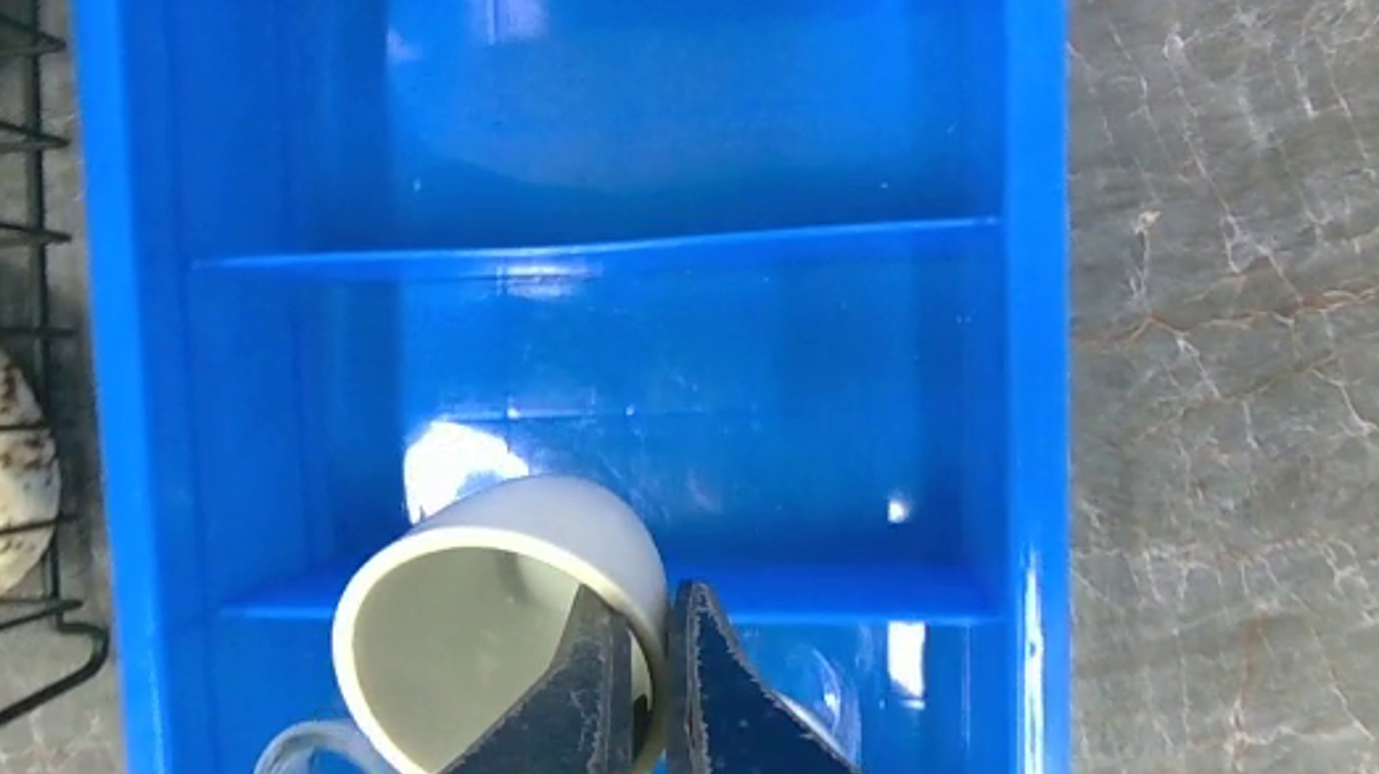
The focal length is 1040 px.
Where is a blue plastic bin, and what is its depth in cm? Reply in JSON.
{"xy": [627, 159], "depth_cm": 27.5}
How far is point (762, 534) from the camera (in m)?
0.279
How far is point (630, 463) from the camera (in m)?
0.284
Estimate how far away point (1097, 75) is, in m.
0.261
